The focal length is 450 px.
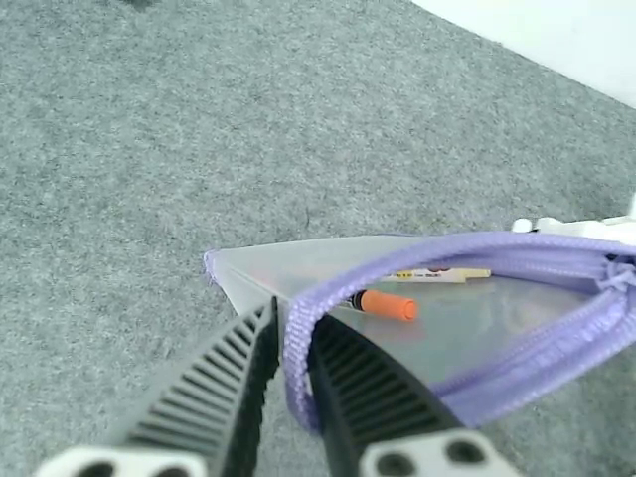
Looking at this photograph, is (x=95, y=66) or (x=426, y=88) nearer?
(x=95, y=66)

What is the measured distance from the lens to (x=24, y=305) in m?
0.268

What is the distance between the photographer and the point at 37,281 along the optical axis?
0.901 feet

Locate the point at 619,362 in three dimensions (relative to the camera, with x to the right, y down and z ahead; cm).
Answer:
(21.9, 8.9, 32.5)

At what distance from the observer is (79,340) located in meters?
0.266

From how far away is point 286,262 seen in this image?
288 mm

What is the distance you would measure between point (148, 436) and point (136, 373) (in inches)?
8.03

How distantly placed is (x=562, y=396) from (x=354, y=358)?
0.884 feet

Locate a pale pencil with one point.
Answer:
[444, 274]

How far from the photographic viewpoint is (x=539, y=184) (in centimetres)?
37.8

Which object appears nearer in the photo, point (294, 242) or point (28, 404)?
point (28, 404)

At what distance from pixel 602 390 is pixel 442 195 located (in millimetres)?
177

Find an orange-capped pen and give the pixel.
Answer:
(384,304)

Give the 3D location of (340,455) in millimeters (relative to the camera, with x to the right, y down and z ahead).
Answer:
(4, 41, 85)

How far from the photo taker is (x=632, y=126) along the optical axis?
427 mm

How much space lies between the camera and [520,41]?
0.432 metres

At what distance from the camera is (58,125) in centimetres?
31.9

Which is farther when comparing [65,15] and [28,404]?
[65,15]

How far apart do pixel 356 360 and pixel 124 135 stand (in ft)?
0.936
